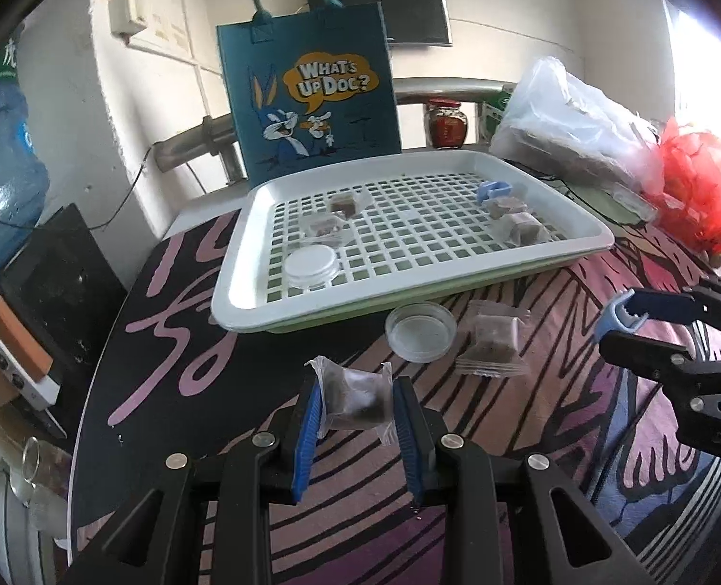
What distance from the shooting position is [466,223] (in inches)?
9.72

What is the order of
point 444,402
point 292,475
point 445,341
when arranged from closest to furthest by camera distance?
point 292,475
point 444,402
point 445,341

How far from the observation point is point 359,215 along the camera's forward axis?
28.1cm

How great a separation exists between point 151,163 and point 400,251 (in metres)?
0.472

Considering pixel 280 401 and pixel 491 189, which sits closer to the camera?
pixel 280 401

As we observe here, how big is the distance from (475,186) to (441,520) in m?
0.330

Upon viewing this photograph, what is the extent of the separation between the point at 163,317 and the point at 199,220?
0.222 metres

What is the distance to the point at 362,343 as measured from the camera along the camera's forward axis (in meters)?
0.174

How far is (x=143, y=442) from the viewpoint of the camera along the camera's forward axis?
12.8 cm

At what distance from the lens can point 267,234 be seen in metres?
0.275

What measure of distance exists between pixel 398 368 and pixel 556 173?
1.360ft

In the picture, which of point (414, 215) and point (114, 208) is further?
point (114, 208)

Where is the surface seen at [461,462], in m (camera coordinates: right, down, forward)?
(0.026, 0.043, 0.063)

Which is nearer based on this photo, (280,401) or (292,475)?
(292,475)

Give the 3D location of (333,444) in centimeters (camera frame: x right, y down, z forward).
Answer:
(-1.3, 7.3, 12.8)

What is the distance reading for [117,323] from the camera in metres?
0.219

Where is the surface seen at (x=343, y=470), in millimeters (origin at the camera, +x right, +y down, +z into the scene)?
(-7, 82, 117)

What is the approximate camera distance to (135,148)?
1.076 feet

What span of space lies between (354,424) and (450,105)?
56.2 cm

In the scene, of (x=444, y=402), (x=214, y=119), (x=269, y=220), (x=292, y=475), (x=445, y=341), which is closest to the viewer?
(x=292, y=475)

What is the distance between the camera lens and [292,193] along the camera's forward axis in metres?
0.339

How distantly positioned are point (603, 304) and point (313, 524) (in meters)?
0.237

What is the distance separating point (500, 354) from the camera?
14.0 centimetres
